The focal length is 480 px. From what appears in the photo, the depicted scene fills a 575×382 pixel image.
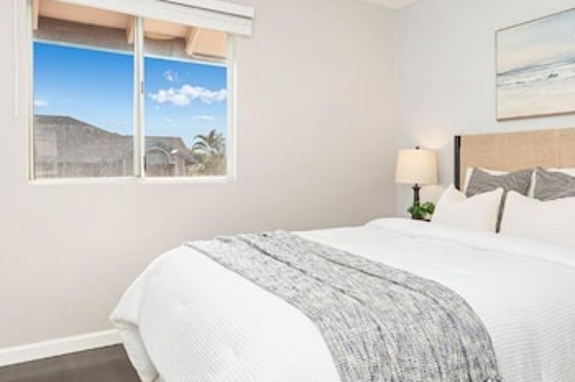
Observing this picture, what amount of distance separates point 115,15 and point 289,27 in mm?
1276

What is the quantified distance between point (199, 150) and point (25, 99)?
3.69 feet

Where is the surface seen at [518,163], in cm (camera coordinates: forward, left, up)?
(313, -160, 19)

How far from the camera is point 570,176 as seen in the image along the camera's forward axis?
102 inches

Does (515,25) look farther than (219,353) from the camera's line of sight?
Yes

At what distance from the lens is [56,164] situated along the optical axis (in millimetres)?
3263

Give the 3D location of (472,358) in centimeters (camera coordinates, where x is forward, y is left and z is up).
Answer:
(139, -55, -50)

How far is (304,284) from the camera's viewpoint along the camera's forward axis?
1730 millimetres

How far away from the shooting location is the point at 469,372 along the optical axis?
1.37m

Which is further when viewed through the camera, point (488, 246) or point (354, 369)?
point (488, 246)

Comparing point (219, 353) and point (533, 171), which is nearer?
point (219, 353)

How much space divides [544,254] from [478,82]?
1.95m

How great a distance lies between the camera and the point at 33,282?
3155 mm

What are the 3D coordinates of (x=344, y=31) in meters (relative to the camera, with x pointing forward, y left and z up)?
(4.10, -0.51, 1.40)

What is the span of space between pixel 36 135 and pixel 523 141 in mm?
3157

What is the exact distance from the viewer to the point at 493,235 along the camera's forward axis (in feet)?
7.64

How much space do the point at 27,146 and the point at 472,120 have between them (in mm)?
3046

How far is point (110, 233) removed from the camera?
334 cm

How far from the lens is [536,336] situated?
1.51m

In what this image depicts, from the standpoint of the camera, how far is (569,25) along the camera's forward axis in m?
2.79

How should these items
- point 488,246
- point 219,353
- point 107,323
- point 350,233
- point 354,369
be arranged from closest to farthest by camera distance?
point 354,369, point 219,353, point 488,246, point 350,233, point 107,323

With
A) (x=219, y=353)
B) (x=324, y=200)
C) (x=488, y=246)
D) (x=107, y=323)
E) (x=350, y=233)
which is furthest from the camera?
(x=324, y=200)

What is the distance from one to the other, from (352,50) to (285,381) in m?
3.45
